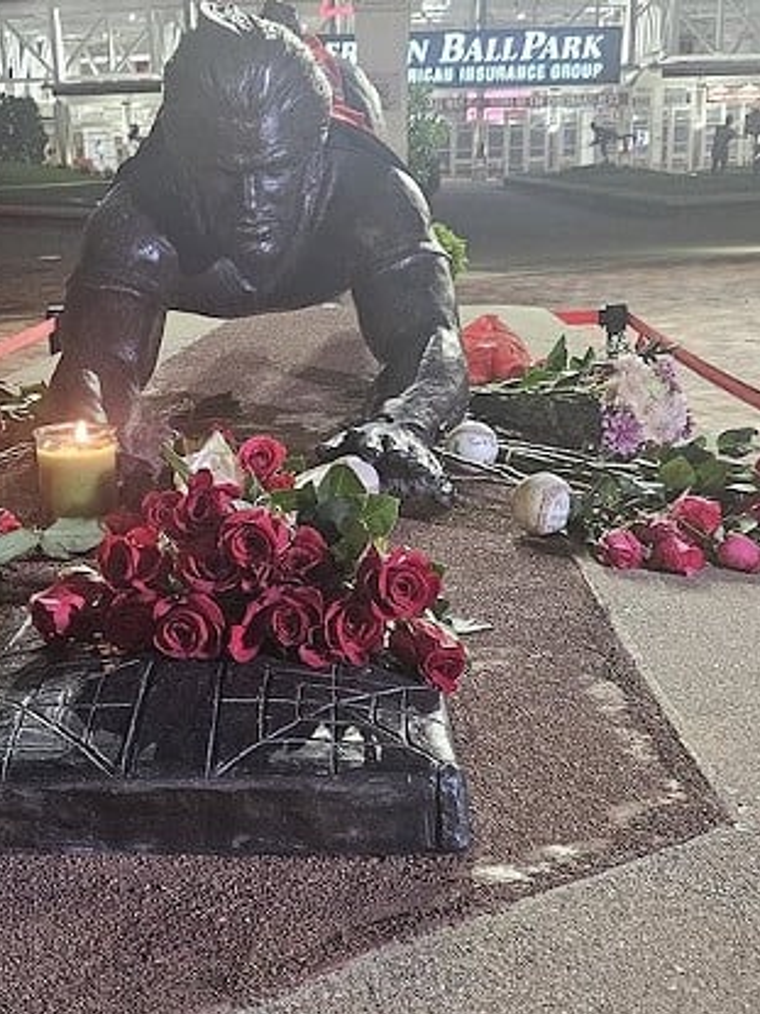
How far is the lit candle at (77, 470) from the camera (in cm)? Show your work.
Opposite edges: (77, 421), (77, 519)
True size ≈ 20.8 cm
Size in pixels = 519 - 421 = 98 px
Focal length ≈ 1510 px
Distance from the camera = focal length · true size / size in pixels = 1510 · 20.8 / 98 = 320.5 cm
